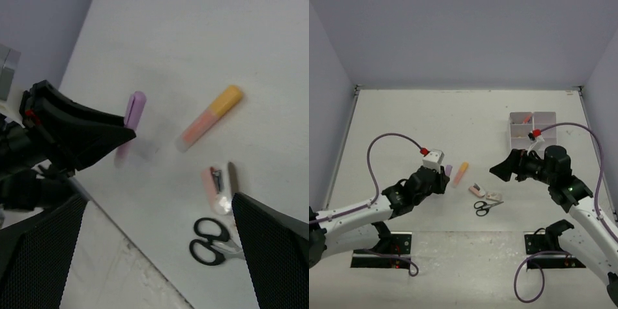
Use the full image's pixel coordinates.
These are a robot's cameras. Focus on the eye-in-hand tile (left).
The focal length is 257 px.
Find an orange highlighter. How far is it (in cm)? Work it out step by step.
Pixel: (210, 117)
Opposite edges: (178, 147), (239, 88)
Apparent span = √((239 - 178)² + (147 - 88)²) = 85 px
Physical span ≈ 12.3 cm
Depth = focal length · physical span / apparent span = 257 · 12.3 / 85 = 37.2 cm
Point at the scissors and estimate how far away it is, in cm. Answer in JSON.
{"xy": [207, 242], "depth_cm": 33.1}
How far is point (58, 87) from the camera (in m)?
0.754
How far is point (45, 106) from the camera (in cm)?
26.7
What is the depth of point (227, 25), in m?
0.371
